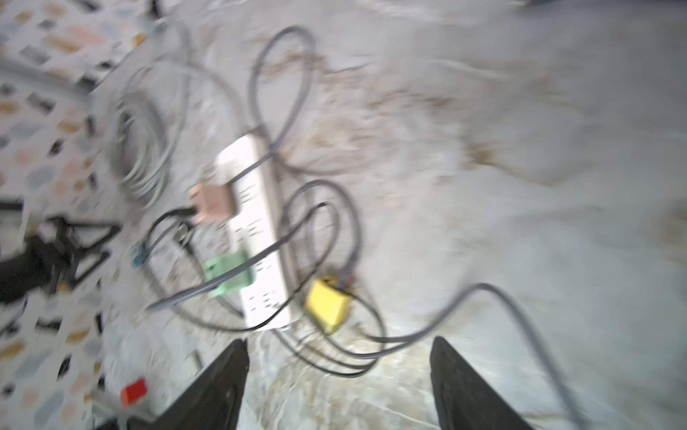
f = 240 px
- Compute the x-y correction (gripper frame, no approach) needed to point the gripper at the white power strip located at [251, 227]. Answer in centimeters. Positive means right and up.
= [-11.3, -6.4]
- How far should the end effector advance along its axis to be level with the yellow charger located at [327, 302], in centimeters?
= 12.4
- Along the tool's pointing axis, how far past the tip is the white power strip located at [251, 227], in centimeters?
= 20.3
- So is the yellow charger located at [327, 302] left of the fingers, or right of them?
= left
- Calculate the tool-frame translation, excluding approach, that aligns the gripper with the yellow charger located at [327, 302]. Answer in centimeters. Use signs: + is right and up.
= [-1.3, -10.2]
